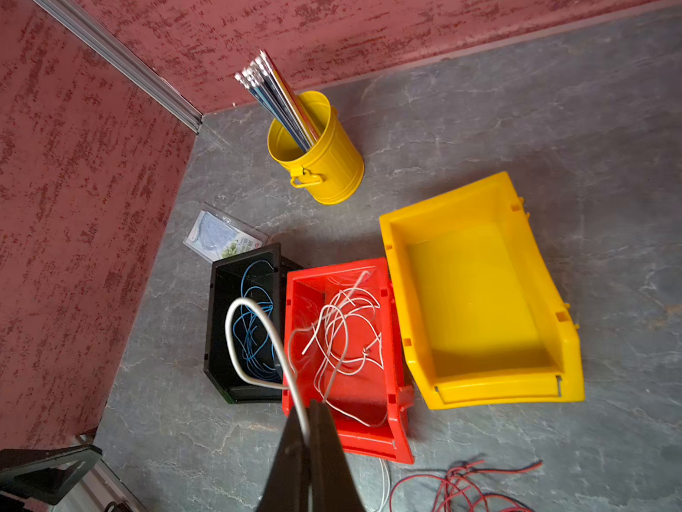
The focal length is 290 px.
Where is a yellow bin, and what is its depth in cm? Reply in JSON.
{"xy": [327, 170], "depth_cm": 37.5}
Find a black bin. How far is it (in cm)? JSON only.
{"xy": [229, 268], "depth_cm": 42.7}
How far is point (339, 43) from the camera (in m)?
0.472
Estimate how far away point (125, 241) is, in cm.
66.3
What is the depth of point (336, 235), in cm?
42.6
